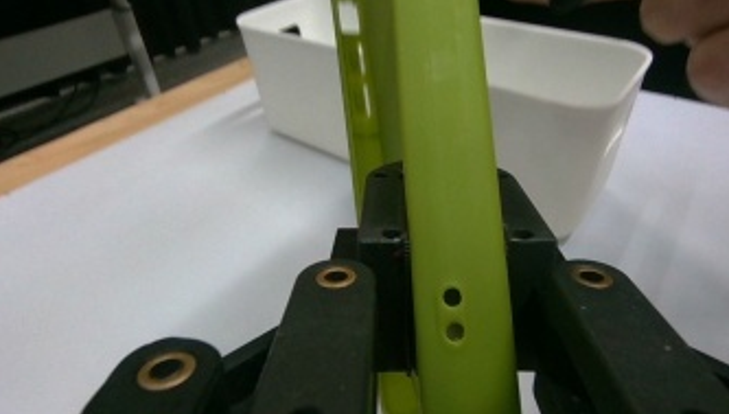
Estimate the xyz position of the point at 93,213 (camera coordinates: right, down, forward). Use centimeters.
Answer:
(-18.8, 0.4, 34.1)

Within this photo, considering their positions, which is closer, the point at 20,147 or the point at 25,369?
the point at 25,369

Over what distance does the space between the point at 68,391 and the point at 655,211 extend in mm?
344

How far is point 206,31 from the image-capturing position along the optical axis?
2416 millimetres

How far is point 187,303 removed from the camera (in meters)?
0.27

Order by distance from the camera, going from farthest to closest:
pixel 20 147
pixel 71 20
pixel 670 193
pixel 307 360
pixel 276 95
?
pixel 20 147, pixel 71 20, pixel 276 95, pixel 670 193, pixel 307 360

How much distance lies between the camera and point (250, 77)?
0.54 meters

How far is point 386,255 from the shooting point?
7.9 cm

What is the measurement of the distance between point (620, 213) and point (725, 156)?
0.392ft

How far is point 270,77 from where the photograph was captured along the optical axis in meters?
0.36

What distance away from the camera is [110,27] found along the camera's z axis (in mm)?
1620

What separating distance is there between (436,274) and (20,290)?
30.3cm

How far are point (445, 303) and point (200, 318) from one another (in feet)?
0.71

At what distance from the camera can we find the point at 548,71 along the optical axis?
12.40 inches

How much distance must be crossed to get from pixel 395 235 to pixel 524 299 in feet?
0.08

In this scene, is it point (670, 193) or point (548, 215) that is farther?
point (670, 193)

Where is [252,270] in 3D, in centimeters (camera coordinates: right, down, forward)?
(-6.5, 3.7, 28.6)

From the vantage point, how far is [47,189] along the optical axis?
36.9 centimetres

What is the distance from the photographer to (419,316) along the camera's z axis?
0.236 ft

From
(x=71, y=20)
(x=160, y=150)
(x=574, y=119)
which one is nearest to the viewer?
(x=574, y=119)

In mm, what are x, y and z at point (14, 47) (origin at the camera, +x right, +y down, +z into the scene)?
(-1030, -472, 1437)

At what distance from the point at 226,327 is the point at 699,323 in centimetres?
24.1

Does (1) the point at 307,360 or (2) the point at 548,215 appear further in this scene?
(2) the point at 548,215
